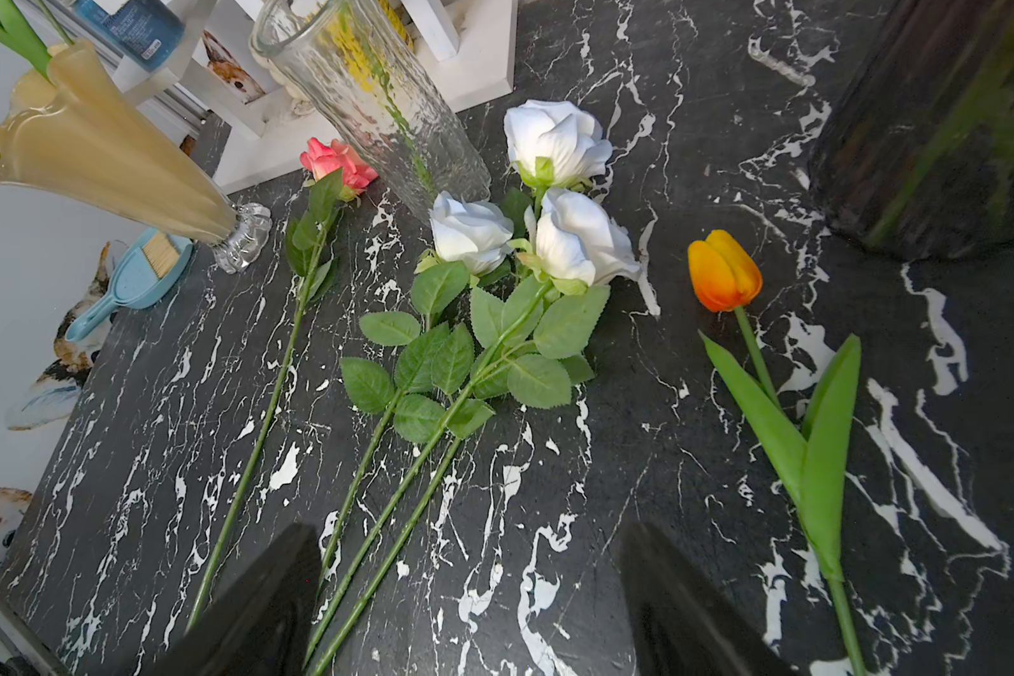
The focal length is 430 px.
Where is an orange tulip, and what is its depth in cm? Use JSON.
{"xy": [724, 271], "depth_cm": 24.3}
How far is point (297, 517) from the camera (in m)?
0.362
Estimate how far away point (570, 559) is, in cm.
25.6
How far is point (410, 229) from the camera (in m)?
0.429
